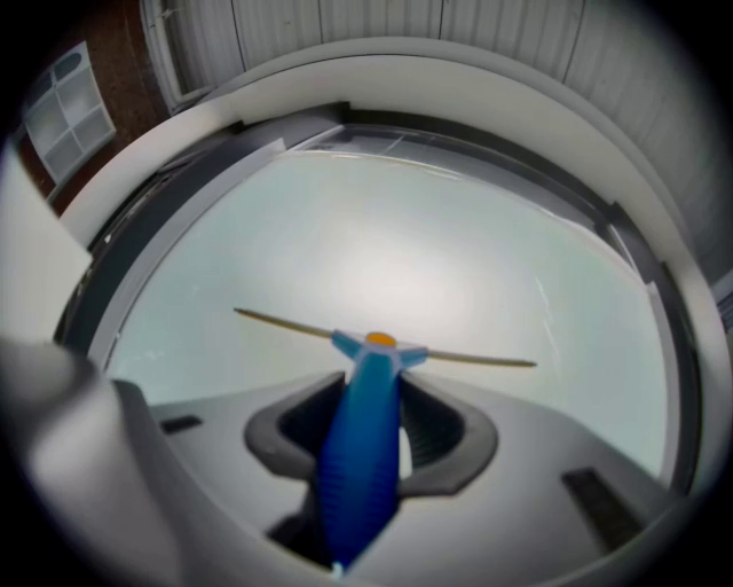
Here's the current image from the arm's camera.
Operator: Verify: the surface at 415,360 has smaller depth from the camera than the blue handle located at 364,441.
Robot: no
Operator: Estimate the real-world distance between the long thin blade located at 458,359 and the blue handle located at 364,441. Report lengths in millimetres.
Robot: 143 mm
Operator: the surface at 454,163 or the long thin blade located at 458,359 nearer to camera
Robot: the long thin blade located at 458,359
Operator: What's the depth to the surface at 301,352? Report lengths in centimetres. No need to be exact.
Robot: 17 cm
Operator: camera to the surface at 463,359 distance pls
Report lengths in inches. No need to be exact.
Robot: 7 in
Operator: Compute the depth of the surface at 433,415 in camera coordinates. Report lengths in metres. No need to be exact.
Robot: 0.06 m
